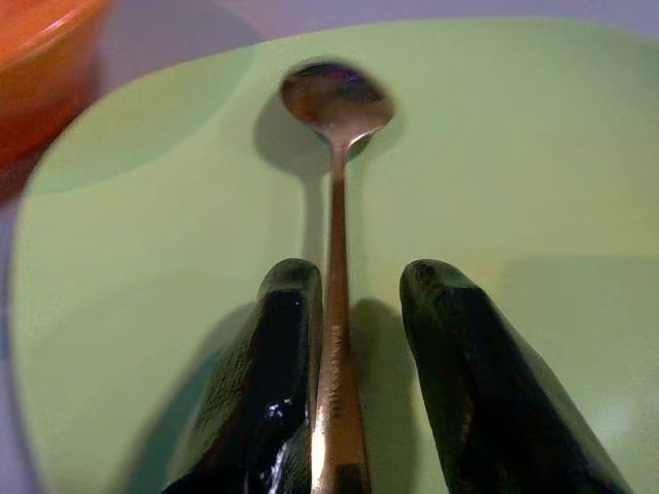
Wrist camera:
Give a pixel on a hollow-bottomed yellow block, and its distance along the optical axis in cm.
Not visible
